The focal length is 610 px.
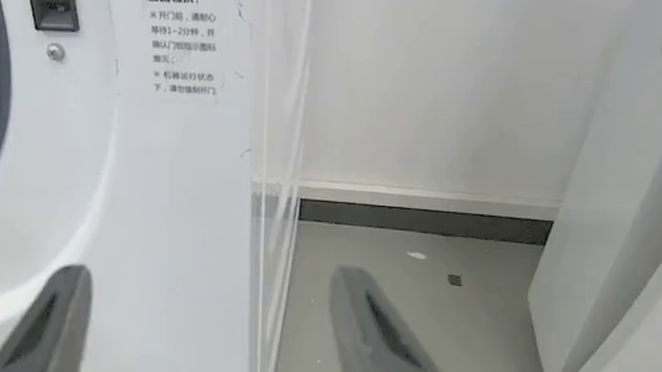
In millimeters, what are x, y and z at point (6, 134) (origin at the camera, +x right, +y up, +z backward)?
(-184, 31, -321)

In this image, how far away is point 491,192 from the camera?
2.935ft

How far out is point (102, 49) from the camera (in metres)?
0.289

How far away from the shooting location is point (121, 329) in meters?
0.370

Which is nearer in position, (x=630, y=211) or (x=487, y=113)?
(x=630, y=211)

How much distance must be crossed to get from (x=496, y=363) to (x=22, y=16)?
649 mm

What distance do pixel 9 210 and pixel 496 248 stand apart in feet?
2.389

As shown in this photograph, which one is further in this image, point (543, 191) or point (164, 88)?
point (543, 191)

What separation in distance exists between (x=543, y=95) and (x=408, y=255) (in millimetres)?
267

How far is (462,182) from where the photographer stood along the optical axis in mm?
889

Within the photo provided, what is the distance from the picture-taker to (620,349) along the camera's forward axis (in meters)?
0.575

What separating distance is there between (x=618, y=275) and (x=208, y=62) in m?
0.454

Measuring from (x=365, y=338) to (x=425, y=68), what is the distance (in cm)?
73.9

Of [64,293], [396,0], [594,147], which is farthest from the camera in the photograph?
[396,0]

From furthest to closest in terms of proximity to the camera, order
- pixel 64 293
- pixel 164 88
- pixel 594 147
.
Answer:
pixel 594 147 → pixel 164 88 → pixel 64 293

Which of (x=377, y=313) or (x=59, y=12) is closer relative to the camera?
(x=377, y=313)

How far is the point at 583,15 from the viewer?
0.760 metres

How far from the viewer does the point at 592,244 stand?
2.057 feet

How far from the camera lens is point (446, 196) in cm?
90.6

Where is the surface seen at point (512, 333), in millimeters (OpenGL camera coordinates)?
(220, -183, -792)

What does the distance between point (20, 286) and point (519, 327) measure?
62.0 cm

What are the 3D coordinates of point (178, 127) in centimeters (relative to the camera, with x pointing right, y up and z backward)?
(-7.3, 2.9, -28.9)

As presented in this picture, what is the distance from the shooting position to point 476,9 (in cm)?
76.2
